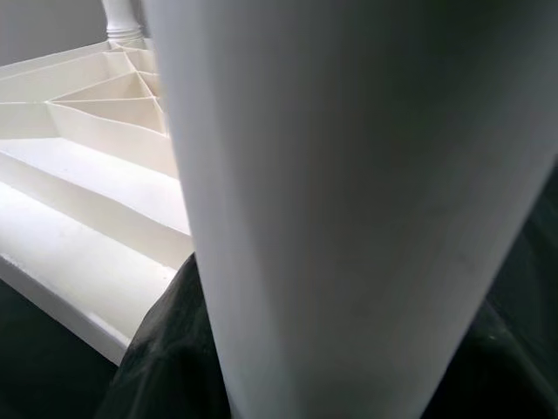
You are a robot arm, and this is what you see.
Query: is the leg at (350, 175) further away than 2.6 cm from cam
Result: Yes
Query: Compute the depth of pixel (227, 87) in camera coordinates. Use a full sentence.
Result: In this image, the depth of pixel (227, 87) is roughly 4.9 cm.
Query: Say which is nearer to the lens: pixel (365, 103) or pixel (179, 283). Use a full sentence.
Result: Of pixel (365, 103) and pixel (179, 283), the lower depth value goes to pixel (365, 103).
